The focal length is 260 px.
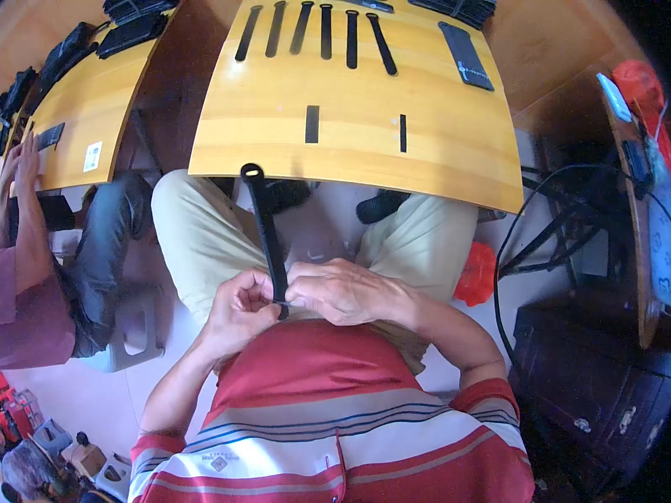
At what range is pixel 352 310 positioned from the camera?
0.292 m

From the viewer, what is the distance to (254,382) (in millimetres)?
278

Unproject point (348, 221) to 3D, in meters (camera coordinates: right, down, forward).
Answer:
(0.047, -0.104, 0.886)

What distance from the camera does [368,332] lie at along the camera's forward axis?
1.226ft

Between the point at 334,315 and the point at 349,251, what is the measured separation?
600 mm

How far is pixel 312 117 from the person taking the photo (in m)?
0.362

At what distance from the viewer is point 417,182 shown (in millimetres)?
382

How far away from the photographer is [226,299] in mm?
280

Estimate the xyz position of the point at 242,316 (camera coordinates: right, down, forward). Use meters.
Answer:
(-0.107, 0.077, 0.280)

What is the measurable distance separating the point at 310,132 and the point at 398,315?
28.8cm

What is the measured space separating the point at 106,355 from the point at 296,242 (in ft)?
2.398

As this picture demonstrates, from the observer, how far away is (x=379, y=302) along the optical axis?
0.304m

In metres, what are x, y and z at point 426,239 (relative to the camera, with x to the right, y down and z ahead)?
(0.157, -0.020, 0.425)

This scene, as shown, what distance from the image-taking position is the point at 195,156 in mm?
340

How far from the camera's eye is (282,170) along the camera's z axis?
0.353m
